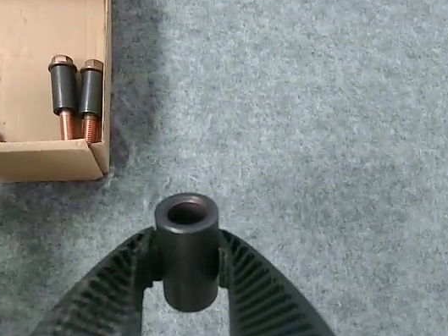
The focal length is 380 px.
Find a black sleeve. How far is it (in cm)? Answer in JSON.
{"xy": [189, 276], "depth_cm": 12.3}
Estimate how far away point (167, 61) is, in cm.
32.0
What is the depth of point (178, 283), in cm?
12.5
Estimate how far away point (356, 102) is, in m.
0.322
